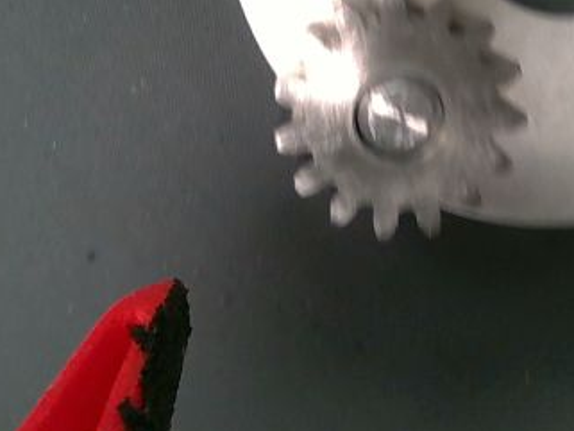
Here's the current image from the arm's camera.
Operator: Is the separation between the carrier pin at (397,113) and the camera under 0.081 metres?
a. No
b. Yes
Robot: a
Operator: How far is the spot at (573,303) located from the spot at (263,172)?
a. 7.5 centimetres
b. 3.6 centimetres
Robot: a
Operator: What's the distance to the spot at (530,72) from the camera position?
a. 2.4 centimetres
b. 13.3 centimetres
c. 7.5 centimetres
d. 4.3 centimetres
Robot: b
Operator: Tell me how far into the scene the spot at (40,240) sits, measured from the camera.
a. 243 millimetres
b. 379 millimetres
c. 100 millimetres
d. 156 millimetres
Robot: d
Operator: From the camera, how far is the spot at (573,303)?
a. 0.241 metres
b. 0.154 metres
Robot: b
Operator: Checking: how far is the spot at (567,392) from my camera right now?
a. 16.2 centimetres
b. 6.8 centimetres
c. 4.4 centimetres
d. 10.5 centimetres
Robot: a
